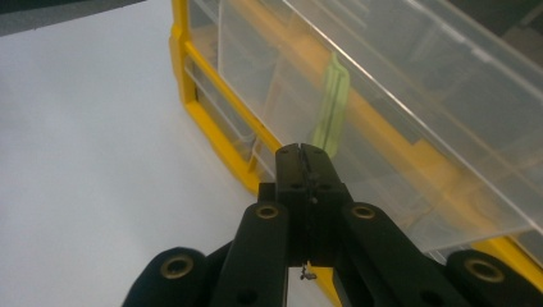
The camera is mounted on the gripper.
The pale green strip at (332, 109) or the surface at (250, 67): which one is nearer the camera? the pale green strip at (332, 109)
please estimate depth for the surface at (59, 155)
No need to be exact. around 12 in
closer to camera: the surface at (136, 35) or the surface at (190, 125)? the surface at (190, 125)
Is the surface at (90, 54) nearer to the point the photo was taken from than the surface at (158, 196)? no
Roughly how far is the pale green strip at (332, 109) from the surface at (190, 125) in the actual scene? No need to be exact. around 10 in
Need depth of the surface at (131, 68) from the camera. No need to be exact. around 15 in
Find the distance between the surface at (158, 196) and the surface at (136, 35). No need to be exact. around 10 in
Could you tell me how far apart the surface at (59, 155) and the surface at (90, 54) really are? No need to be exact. around 6 in
